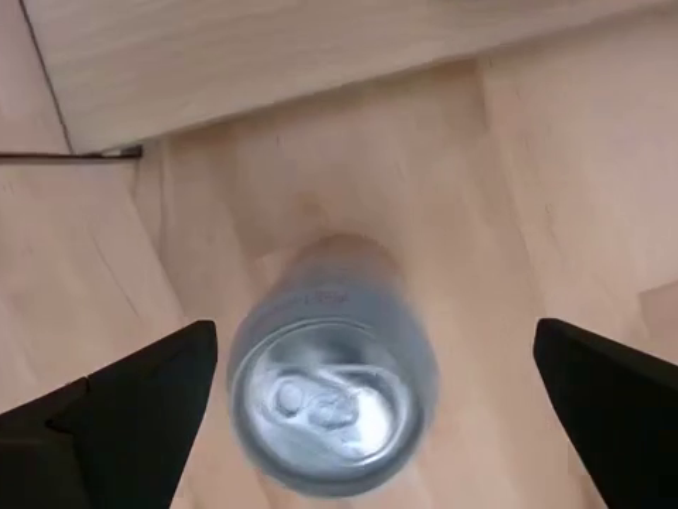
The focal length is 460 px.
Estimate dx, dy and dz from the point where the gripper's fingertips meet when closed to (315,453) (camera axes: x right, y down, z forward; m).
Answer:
(-0.017, 0.037, 0.021)

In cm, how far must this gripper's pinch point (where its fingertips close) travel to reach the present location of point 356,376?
2.4

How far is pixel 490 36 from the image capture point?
0.177 meters

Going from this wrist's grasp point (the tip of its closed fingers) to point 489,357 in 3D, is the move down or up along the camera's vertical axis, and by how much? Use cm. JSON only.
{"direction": "down", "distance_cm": 3.5}

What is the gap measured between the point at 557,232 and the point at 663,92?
0.081m

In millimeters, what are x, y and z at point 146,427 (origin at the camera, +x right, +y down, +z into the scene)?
(-32, 29, 75)

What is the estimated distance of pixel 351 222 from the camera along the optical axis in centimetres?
23.5

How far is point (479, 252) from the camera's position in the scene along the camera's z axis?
0.234 metres

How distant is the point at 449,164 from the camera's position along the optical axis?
22.7 centimetres

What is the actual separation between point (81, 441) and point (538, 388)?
0.779ft

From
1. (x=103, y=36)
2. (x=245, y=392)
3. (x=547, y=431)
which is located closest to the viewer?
(x=245, y=392)

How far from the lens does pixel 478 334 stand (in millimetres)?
241

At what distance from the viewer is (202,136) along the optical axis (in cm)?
23.1

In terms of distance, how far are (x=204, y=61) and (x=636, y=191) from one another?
21.0 cm

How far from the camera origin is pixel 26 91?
23.2cm

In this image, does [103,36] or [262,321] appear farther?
[103,36]

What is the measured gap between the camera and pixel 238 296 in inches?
9.62

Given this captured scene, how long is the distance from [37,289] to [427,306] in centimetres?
21.3

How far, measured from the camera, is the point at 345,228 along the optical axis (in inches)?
9.26

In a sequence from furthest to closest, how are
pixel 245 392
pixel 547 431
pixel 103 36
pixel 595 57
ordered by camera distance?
pixel 547 431, pixel 595 57, pixel 103 36, pixel 245 392

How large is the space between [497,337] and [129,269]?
199 millimetres

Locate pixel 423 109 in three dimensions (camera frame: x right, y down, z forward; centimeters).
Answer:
(4.1, -7.0, 22.4)

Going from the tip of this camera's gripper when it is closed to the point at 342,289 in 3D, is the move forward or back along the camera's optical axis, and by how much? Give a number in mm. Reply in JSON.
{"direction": "forward", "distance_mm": 39}

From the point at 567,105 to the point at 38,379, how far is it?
31.8 cm

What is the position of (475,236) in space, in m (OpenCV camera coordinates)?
(0.069, -0.009, 0.233)

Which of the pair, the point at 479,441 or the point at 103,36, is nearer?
the point at 103,36

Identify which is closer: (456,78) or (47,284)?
(456,78)
